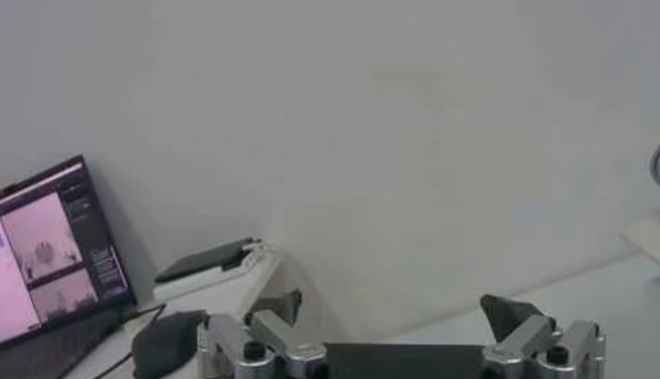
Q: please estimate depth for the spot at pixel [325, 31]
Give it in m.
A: 0.644 m
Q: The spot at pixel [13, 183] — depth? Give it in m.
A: 0.824 m
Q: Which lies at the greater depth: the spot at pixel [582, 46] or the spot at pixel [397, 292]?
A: the spot at pixel [397, 292]
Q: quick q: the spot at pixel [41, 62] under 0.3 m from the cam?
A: nope
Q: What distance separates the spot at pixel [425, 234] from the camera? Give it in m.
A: 0.685 m
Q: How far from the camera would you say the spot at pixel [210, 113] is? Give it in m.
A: 0.712 m
